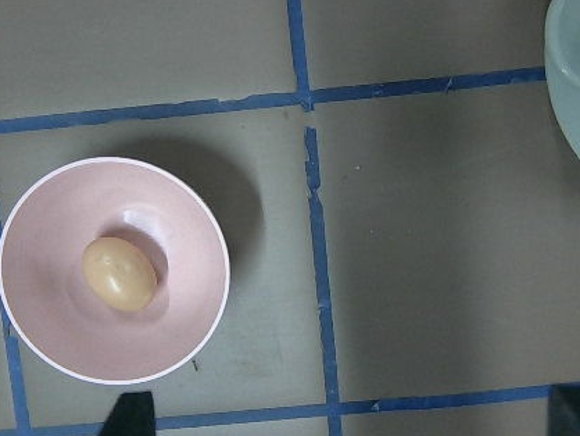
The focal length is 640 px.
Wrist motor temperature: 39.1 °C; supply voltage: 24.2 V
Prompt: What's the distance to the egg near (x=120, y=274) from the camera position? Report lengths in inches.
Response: around 18 inches

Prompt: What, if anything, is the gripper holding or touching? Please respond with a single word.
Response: Nothing

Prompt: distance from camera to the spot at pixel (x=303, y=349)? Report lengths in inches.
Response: around 20 inches

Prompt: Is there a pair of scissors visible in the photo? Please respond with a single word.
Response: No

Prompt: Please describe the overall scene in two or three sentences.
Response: A pink bowl containing a smooth, beige, egg-shaped object rests on a greyish surface marked with a grid of blue lines. Part of a pale blue-green object is visible at the upper right edge. Dark shapes, apparently the tips of the gripper, appear at the lower edge and the lower right corner.

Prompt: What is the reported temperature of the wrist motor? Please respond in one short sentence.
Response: The wrist motor temperature is 39.1 °C.

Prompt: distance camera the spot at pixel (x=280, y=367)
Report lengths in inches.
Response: around 20 inches

